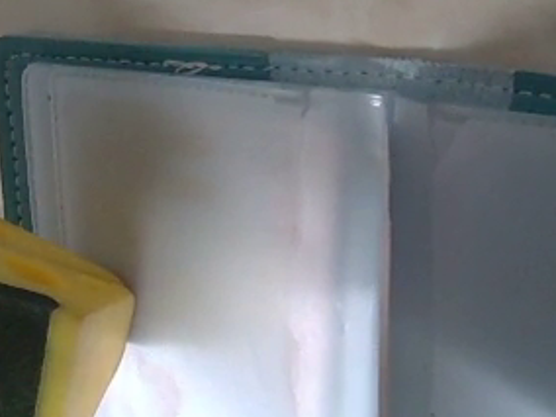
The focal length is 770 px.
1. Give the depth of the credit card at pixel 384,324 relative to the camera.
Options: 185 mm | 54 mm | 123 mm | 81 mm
123 mm
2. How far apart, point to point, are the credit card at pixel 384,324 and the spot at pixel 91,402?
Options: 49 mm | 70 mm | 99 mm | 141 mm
49 mm
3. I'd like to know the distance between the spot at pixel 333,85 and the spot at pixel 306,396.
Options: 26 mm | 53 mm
53 mm
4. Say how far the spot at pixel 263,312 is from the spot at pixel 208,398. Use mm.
22 mm
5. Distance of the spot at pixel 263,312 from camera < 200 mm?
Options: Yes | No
Yes
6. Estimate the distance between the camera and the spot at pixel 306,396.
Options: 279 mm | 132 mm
132 mm
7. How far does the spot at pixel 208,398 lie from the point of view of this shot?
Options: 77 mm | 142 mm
142 mm
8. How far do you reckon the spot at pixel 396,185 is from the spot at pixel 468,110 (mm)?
16 mm
